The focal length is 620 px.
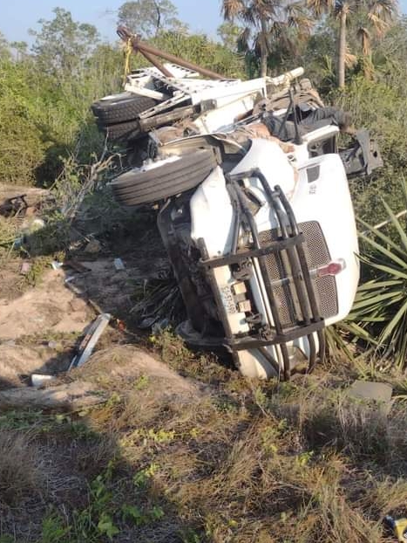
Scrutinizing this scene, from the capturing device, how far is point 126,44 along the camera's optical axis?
8.36m

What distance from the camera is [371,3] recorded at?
18.9 m

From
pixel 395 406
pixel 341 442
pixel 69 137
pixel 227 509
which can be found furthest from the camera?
pixel 69 137

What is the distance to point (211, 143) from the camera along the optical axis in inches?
249

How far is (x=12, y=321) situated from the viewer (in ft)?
24.4

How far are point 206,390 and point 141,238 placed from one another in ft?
17.4

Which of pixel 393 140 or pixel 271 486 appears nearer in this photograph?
pixel 271 486

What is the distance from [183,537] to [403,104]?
8.63 m

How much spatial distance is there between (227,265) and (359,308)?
5.43 ft

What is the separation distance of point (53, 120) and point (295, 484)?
12618mm

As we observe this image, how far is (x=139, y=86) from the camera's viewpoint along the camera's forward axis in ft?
26.0

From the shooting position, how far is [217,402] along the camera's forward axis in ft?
16.2

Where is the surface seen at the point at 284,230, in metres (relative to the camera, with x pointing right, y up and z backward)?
(0.67, 0.33, -5.09)

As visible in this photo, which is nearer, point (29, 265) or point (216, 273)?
point (216, 273)

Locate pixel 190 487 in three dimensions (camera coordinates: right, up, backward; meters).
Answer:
(-0.07, -1.26, -3.63)

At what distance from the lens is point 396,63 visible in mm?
17671

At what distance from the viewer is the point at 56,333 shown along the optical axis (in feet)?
23.2

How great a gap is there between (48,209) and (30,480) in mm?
7184

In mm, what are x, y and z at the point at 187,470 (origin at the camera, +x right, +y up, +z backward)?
(-96, -1236, -3869)

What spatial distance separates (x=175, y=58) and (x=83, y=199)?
9.01 feet

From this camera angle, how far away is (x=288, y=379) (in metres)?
5.46

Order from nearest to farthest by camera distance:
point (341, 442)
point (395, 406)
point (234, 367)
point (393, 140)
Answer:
point (341, 442) → point (395, 406) → point (234, 367) → point (393, 140)

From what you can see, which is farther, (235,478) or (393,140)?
(393,140)
